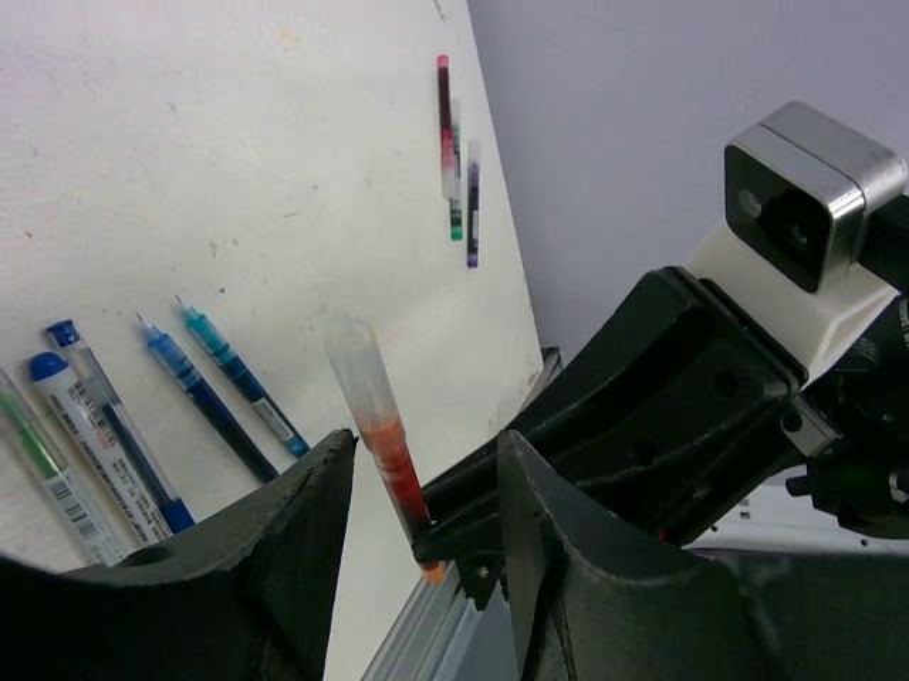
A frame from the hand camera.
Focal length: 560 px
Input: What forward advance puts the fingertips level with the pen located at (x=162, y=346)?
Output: 73 mm more.
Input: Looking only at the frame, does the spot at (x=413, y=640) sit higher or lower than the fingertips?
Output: In the frame, the spot at (x=413, y=640) appears lower than the fingertips.
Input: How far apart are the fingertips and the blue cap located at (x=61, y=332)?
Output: 145 mm from the fingertips.
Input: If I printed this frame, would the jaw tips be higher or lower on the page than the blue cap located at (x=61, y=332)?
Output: In the frame, the jaw tips appear lower than the blue cap located at (x=61, y=332).
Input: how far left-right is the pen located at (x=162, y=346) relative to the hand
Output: Close to 117 mm left.
